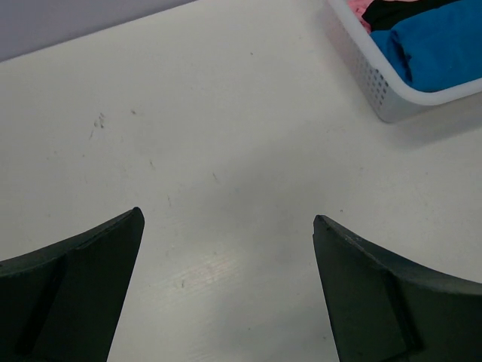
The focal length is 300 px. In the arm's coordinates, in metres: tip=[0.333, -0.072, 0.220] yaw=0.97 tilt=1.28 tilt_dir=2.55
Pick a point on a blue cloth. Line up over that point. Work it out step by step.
Blue cloth: pixel (432, 48)
Spot straight below the gripper: (243, 268)
Offset right in the image ≈ 0.213 m
Offset up in the image ≈ 0.224 m
Image right, in the arm's axes = (cos(yaw), sin(yaw)) = (cos(0.97), sin(0.97)) = (0.565, 0.825)
Image up, in the arm's axes = (-sin(yaw), cos(yaw)) = (-0.825, 0.565)
Move = offset right * image right + offset up * image up = 0.213 * (0.565, 0.825) + 0.224 * (-0.825, 0.565) = (-0.064, 0.302) m
New position = tip + move = (0.333, -0.072) + (-0.064, 0.302) = (0.269, 0.230) m
Distance to move = sqrt((-0.064)^2 + 0.302^2) = 0.309 m
Lined up to begin with (within 0.02 m)? 0.309 >= 0.02, so no
